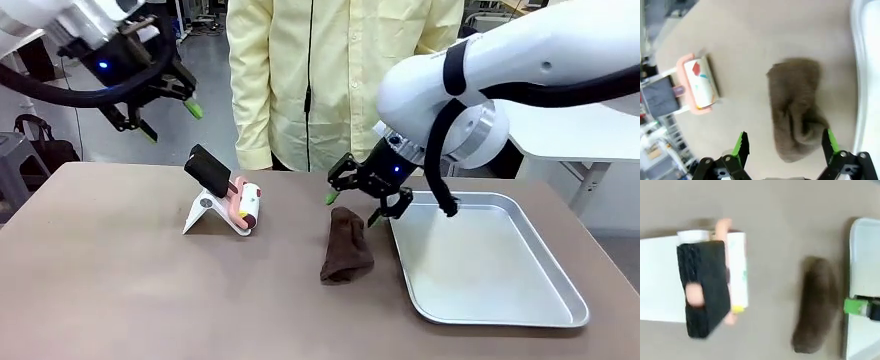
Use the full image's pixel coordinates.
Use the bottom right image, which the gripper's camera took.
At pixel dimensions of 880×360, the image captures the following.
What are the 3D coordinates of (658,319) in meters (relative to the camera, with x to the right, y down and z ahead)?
(-0.125, 0.059, 0.304)

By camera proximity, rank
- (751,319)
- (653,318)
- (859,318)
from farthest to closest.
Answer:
(859,318), (751,319), (653,318)

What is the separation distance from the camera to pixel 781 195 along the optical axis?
447 mm

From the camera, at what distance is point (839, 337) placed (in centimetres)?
58.6

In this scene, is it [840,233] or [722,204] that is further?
[840,233]

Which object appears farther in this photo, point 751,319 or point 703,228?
point 751,319

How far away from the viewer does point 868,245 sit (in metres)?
0.625

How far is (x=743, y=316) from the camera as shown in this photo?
0.417 meters

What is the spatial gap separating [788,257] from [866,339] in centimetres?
37.5

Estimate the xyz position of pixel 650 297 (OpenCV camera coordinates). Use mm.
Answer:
(-134, 30, 302)

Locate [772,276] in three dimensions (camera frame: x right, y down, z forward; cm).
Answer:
(2.1, 1.1, 44.8)

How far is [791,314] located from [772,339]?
59 mm

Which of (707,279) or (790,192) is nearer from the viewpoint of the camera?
(707,279)

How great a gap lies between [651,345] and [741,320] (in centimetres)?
15.0

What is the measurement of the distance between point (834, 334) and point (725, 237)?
38.4 centimetres

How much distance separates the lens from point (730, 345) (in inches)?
16.06

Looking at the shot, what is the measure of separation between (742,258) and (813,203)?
23.6 centimetres

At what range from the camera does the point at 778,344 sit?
1.539ft

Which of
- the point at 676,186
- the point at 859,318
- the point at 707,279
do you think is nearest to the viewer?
the point at 707,279

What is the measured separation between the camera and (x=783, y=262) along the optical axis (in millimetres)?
460

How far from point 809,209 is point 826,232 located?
0.064m

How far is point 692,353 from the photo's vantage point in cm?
36.9

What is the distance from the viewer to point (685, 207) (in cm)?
34.8
